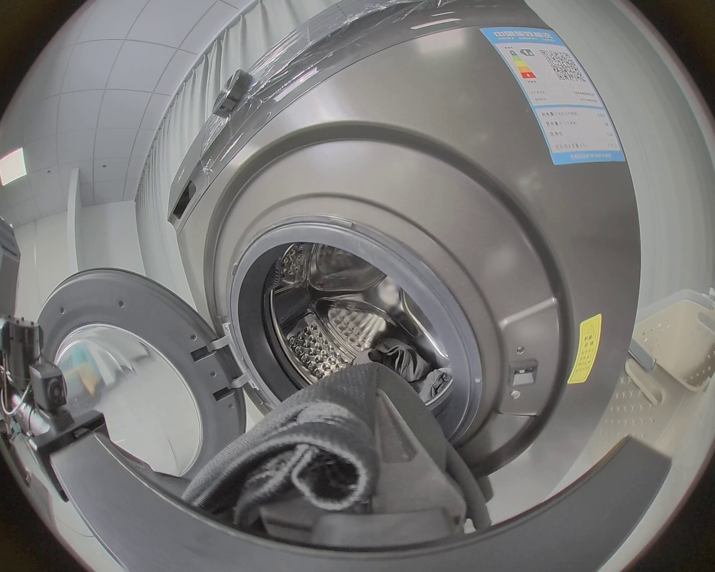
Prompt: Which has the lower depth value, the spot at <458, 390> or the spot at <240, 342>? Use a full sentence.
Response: Looking at the spot at <458, 390> and the spot at <240, 342>, the camera sits closer to the spot at <458, 390>.

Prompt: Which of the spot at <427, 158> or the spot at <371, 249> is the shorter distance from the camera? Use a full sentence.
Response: Of the spot at <427, 158> and the spot at <371, 249>, the camera is closer to the spot at <427, 158>.

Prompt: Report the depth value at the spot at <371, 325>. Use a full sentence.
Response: Measured from the camera, the spot at <371, 325> is 505 mm away.

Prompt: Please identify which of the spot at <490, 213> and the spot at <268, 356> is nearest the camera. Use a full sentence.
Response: In the depth comparison of the spot at <490, 213> and the spot at <268, 356>, the closer one is the spot at <490, 213>.

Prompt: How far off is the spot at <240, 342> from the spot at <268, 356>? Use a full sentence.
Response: The 3D distance between the spot at <268, 356> and the spot at <240, 342> comes to 57 mm.

